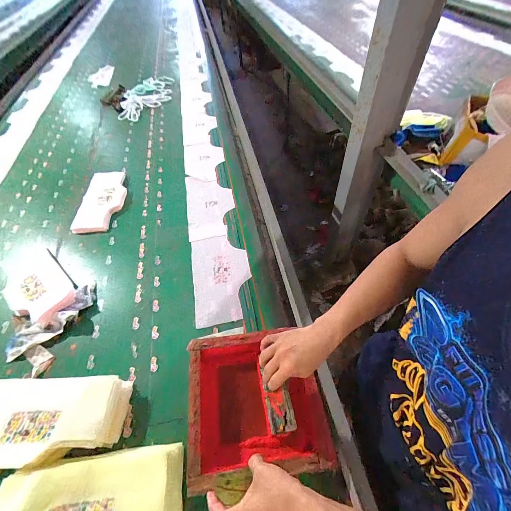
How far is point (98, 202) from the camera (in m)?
0.896
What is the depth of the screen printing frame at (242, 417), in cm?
50.3
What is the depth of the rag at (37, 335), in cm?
65.9
